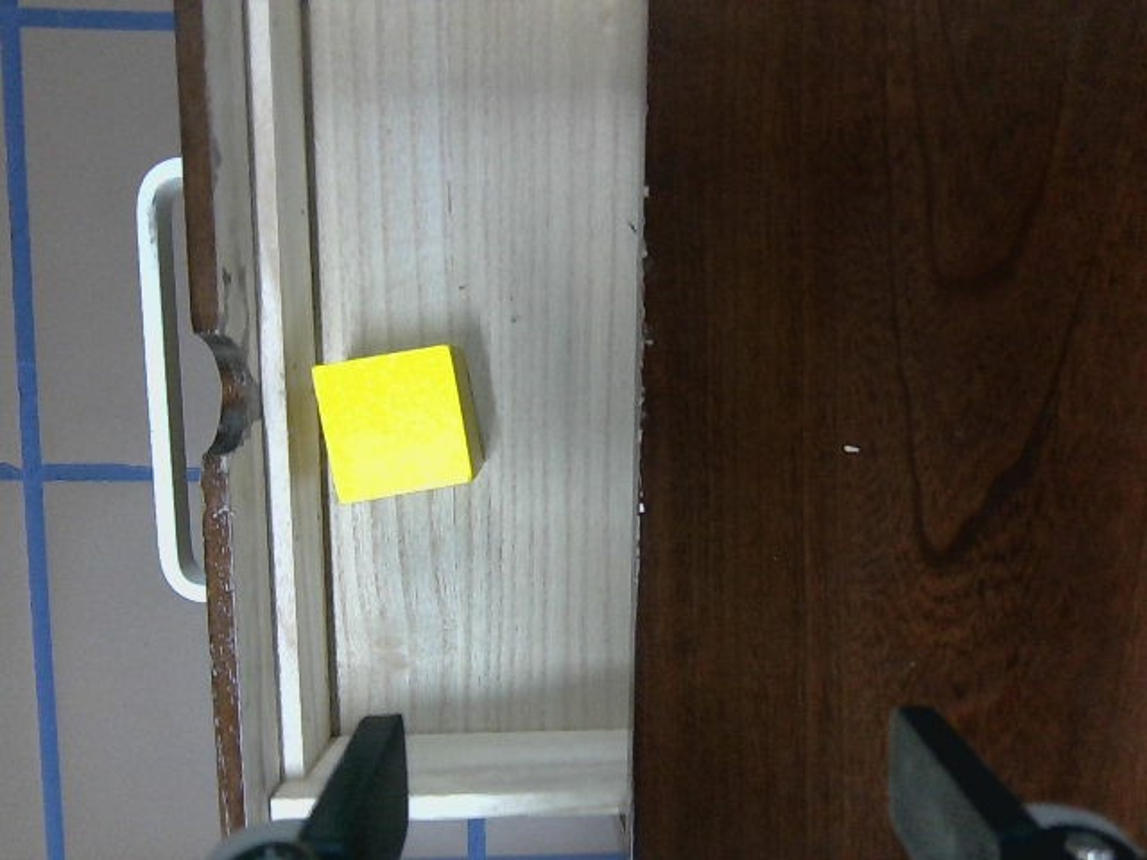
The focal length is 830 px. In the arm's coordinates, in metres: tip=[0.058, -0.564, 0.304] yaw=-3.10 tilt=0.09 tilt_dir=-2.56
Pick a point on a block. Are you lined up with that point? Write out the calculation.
Block: at (396, 412)
Going straight down, the gripper lands at: (576, 544)
Gap right in the picture: about -0.064 m
Gap up in the picture: about 0.058 m
Picture right, in the arm's axes = (cos(yaw), sin(yaw)) = (cos(-3.10), sin(-3.10)) = (-0.999, -0.042)
Picture up, in the arm's axes = (-sin(yaw), cos(yaw)) = (0.042, -0.999)
Move = gap right * picture right + gap up * picture up = -0.064 * (-0.999, -0.042) + 0.058 * (0.042, -0.999) = (0.066, -0.055) m
New position = tip + move = (0.058, -0.564) + (0.066, -0.055) = (0.124, -0.619) m
Length of the move = sqrt(0.066^2 + (-0.055)^2) = 0.086 m
Lined up (within 0.02 m)? 0.086 >= 0.02, so no
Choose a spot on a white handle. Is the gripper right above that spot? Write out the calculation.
White handle: at (162, 187)
Going straight down, the gripper lands at: (576, 544)
Gap right in the picture: about -0.146 m
Gap up in the picture: about 0.139 m
Picture right, in the arm's axes = (cos(yaw), sin(yaw)) = (cos(-3.10), sin(-3.10)) = (-0.999, -0.042)
Picture up, in the arm's axes = (-sin(yaw), cos(yaw)) = (0.042, -0.999)
Move = gap right * picture right + gap up * picture up = -0.146 * (-0.999, -0.042) + 0.139 * (0.042, -0.999) = (0.152, -0.133) m
New position = tip + move = (0.058, -0.564) + (0.152, -0.133) = (0.210, -0.697) m
Length of the move = sqrt(0.152^2 + (-0.133)^2) = 0.202 m
Lined up (within 0.02 m)? 0.202 >= 0.02, so no
